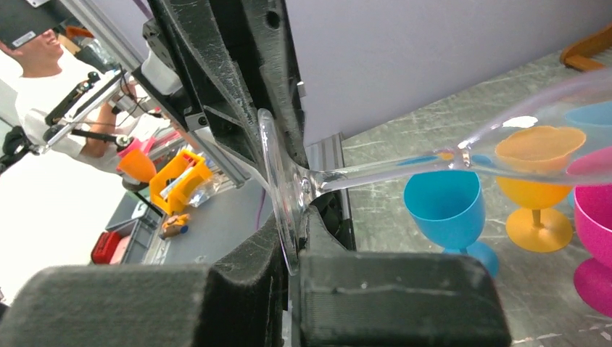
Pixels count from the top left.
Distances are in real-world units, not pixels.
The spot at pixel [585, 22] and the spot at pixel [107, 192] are 129.7 inches apart.
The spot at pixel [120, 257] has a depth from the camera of 91.0 inches.
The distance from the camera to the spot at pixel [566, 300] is 14.0 inches.
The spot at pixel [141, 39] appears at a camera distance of 25.2 inches.
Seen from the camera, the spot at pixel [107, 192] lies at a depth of 112.7 inches.
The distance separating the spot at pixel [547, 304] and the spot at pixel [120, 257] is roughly 102.1 inches.
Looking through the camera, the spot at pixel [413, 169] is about 5.2 inches away.
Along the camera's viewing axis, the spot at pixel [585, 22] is 24.1 inches out.
